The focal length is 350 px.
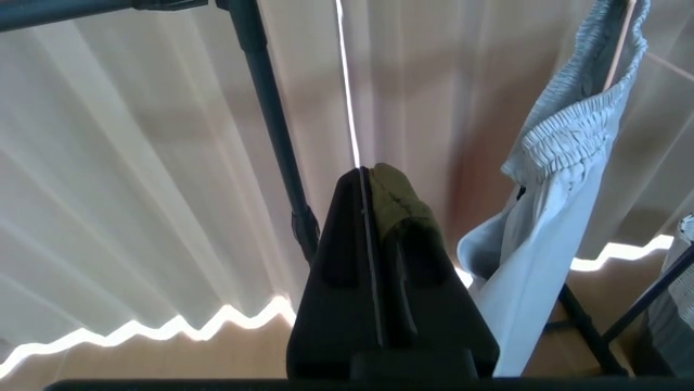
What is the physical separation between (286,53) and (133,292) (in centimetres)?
92.9

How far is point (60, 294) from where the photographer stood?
105.1 centimetres

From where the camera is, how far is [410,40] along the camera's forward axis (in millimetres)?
592

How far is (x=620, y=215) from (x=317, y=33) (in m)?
1.020

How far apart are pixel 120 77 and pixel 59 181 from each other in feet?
1.037

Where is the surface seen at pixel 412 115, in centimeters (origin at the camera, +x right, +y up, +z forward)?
(14.2, 16.3, 70.5)

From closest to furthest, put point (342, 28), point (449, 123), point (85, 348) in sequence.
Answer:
point (342, 28) → point (449, 123) → point (85, 348)

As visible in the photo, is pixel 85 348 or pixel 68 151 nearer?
pixel 68 151

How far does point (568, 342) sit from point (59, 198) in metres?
1.473

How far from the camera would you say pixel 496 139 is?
77.7cm

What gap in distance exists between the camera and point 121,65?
0.569 metres

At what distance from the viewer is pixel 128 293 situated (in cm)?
109.9

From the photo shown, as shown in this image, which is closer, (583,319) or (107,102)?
(107,102)

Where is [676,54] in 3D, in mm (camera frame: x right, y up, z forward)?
(635, 270, 660)

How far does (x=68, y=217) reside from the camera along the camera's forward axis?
2.676 ft

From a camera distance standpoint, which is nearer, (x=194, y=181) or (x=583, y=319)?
(x=194, y=181)

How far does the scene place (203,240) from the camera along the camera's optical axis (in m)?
0.938

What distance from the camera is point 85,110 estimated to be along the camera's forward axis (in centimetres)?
62.0

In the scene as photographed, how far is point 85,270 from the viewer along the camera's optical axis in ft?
3.207

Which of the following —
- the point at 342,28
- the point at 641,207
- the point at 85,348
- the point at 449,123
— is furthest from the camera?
the point at 85,348

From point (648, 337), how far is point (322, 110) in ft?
3.540

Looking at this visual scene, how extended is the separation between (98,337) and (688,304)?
177.4 cm

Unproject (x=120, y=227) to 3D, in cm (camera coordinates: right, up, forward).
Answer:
(-54.1, -7.4, 86.2)
